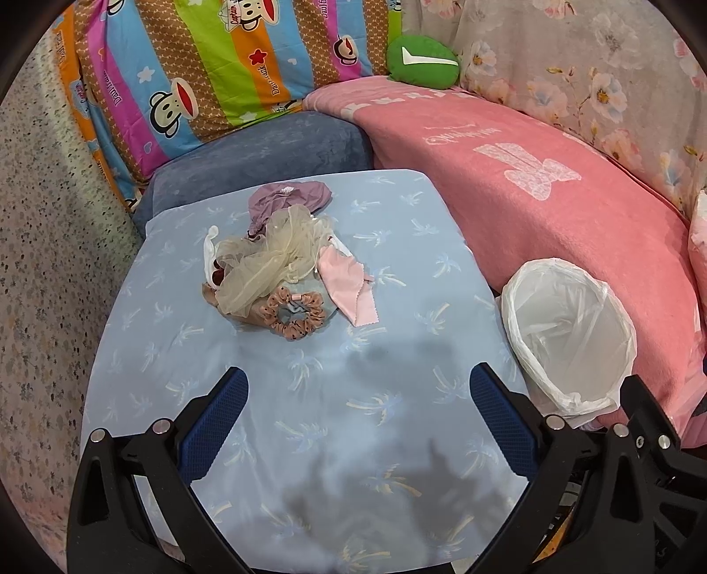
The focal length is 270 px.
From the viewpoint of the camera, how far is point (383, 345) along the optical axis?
31.1 centimetres

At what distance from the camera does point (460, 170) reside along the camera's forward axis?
1.668ft

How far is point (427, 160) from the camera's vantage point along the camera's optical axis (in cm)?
57.8

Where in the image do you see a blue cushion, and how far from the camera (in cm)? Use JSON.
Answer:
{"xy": [265, 150], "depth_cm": 72.1}

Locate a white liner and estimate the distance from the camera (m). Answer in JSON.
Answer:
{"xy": [567, 336], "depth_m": 0.405}

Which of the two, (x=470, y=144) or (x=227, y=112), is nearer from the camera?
(x=470, y=144)

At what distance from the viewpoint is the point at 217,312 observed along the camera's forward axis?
1.154 ft

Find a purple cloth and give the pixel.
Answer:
(289, 201)

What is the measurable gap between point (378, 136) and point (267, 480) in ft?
2.708

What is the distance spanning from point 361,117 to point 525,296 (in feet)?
2.325

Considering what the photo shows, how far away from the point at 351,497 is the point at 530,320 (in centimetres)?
44.5

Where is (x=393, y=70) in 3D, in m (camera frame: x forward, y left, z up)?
(0.979, -0.160, 1.041)

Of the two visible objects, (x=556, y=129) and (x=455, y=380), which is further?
(x=556, y=129)

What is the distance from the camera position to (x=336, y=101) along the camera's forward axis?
0.839 metres

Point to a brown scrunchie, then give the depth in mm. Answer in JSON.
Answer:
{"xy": [294, 314], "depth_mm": 314}

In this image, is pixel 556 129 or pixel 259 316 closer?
pixel 259 316

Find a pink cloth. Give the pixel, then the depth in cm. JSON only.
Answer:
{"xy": [351, 283], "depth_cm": 33.7}

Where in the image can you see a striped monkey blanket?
(199, 75)

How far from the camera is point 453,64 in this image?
887mm

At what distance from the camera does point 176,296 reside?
0.376 meters

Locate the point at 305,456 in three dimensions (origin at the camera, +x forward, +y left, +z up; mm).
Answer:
(236, 55, -172)

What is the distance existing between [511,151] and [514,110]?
53.2 cm

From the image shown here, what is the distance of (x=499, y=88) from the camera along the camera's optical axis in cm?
81.9
